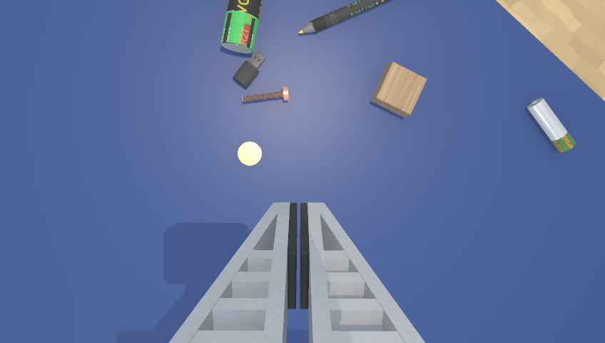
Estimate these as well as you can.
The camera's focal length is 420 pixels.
Quick check: how far is the coin @ (250, 153) from the plug @ (249, 70) in metres?
roughly 0.067 meters

From this vantage point, how far off is the plug @ (249, 70) in metres?
roughly 0.335 meters

What's the range from the camera to the bolt @ (268, 96) in metres?
roughly 0.340 meters

Which is the more distant of the spot at pixel (576, 23) and the pen @ (340, 15)?
the spot at pixel (576, 23)

From the viewpoint of this shot, is the coin @ (250, 153) under 0.18 meters away? Reply YES or NO.
NO

At what distance from the camera does the spot at pixel (440, 279) appear in metres?
roughly 0.368 meters

